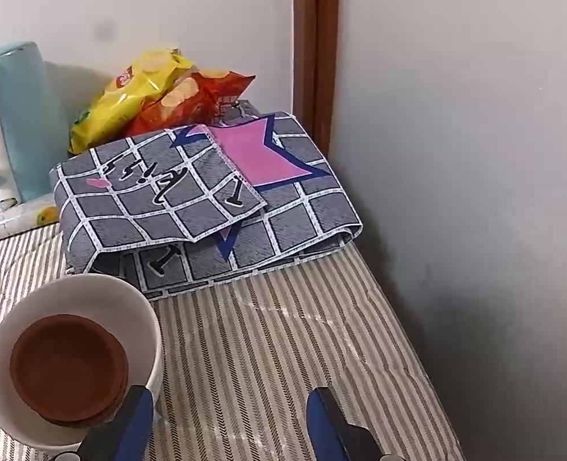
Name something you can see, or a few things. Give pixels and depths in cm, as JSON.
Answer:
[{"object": "brown saucers", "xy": [69, 367], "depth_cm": 17.3}, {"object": "white bowl", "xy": [86, 298], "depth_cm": 21.0}]

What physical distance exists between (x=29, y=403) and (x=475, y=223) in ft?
1.29

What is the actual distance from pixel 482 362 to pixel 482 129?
236 millimetres

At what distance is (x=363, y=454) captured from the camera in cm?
7.2

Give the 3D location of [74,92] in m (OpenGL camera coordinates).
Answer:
(-0.295, 0.225, -0.435)

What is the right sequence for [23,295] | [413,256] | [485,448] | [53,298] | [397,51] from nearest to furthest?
[53,298] < [23,295] < [485,448] < [397,51] < [413,256]

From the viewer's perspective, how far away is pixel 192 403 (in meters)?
0.21

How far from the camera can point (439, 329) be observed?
1.293ft

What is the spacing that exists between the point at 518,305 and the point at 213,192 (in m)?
0.30

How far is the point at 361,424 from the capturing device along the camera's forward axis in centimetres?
20.5

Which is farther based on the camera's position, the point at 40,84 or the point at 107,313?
the point at 40,84

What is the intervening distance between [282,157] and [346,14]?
280 mm

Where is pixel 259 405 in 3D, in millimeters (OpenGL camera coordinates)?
(-13, -113, -210)

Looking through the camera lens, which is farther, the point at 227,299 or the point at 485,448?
the point at 485,448

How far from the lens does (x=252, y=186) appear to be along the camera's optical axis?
1.076 feet

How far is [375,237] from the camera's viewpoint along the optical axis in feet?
1.69

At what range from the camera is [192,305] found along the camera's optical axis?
10.54 inches

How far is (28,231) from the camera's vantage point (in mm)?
328
